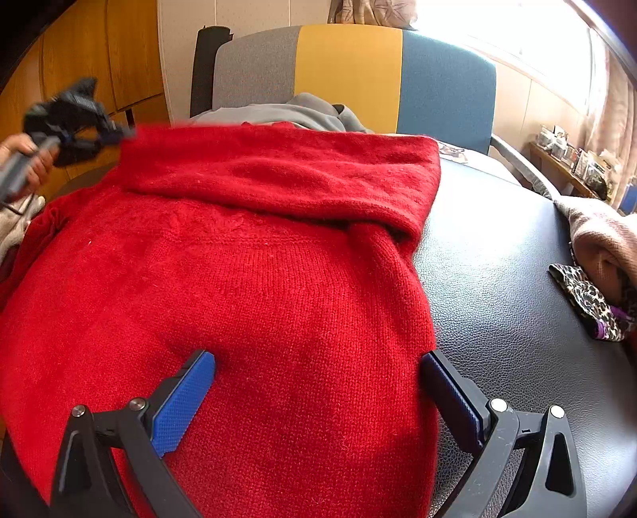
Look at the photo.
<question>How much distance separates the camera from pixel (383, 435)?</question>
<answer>I'd say 8.4 cm.</answer>
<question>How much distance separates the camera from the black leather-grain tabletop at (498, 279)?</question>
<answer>I'd say 16.2 cm.</answer>
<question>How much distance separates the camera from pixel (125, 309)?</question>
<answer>I'd say 11.7 cm.</answer>
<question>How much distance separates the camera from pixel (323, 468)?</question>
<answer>I'd say 7.5 cm.</answer>
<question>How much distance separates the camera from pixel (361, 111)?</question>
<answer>I'd say 70.8 cm.</answer>
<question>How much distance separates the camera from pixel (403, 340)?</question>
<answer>I'd say 11.1 cm.</answer>
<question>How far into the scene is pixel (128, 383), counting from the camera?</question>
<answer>Around 8.8 cm.</answer>
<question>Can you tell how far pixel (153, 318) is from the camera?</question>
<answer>Looks like 11.5 cm.</answer>
